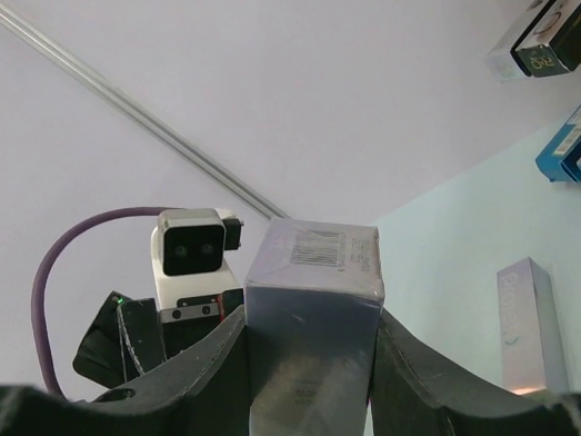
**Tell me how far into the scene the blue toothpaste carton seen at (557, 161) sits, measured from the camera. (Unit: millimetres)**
approximately 498 mm

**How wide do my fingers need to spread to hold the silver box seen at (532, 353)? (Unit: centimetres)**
approximately 5.4 cm

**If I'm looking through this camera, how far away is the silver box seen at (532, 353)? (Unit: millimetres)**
approximately 411 mm

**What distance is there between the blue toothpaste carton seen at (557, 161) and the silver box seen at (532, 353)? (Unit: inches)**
approximately 9.2 in

